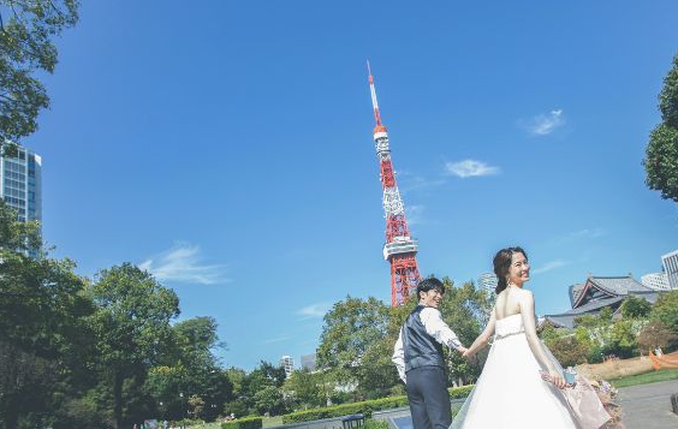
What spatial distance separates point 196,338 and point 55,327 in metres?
45.2

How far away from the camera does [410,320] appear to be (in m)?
5.18

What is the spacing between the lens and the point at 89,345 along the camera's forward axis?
595 inches

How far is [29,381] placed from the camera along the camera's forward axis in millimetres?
24841

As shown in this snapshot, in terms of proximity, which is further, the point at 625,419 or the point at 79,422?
the point at 79,422

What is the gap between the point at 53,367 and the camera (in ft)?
85.8

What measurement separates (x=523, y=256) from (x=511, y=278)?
7.8 inches

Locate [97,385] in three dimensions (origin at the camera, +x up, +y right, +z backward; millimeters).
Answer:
(-13450, -18836, -43797)

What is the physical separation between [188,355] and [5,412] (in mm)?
21396

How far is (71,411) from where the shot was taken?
134ft

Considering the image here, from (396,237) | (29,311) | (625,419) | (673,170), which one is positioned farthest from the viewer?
(396,237)

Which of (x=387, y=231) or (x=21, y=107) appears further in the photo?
(x=387, y=231)

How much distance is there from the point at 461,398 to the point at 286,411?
37235 mm

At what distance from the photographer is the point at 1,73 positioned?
12.0 meters

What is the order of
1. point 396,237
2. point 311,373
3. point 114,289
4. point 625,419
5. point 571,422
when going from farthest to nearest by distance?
point 396,237
point 311,373
point 114,289
point 625,419
point 571,422

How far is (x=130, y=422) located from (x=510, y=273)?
47.8m

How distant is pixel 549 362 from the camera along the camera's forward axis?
4.02 meters

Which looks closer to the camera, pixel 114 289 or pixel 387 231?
pixel 114 289

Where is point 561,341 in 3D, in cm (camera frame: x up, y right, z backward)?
(-920, 1595, -3991)

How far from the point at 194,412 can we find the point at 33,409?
29.4 metres

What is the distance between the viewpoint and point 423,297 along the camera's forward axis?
17.2 ft

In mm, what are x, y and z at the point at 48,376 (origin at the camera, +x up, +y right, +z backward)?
(-7510, -13318, -25757)

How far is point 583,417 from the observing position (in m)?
3.83
